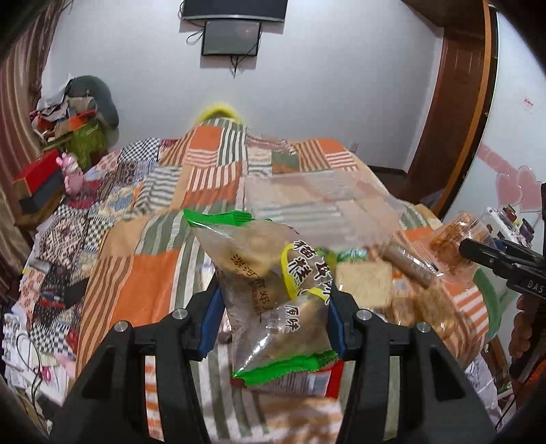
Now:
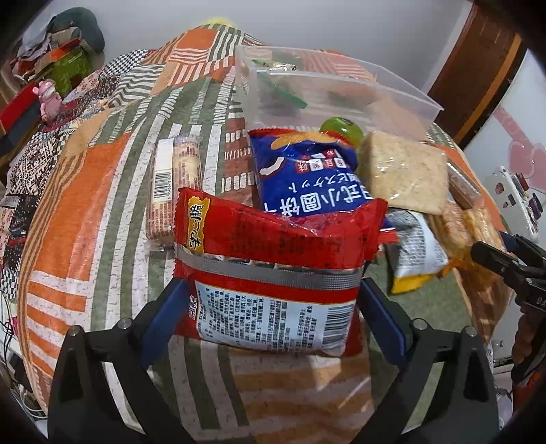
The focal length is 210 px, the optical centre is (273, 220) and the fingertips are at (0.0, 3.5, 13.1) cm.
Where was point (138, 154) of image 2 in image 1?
[185, 274]
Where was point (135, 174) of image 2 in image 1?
[185, 289]
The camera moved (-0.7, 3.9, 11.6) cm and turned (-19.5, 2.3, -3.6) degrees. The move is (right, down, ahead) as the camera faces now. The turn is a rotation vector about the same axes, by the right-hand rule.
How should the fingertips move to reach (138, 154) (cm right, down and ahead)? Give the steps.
Same point in image 1: (185, 274)
Lens distortion: too large to triangulate
Depth ≈ 17.0 cm
Right of the camera ≈ -13.5 cm
Down from the camera ≈ -6.6 cm
From the fingertips = (right, down, depth) - fingertips = (-13.5, -6.6, 17.0) - (0.0, 3.5, 13.1) = (-13.5, -10.1, 3.9) cm
If I closed now, would that point be between the fingertips? no
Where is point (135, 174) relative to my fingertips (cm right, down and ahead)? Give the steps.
Same point in image 1: (185, 289)
Lens distortion: too large to triangulate
Depth ≈ 16.3 cm
Right of the camera ≈ -13.1 cm
Down from the camera ≈ -4.4 cm
From the fingertips = (right, down, depth) - fingertips = (-13.1, -4.4, 16.3) - (0.0, 3.5, 13.1) = (-13.1, -7.9, 3.2) cm
If I closed now, would that point be between the fingertips? no
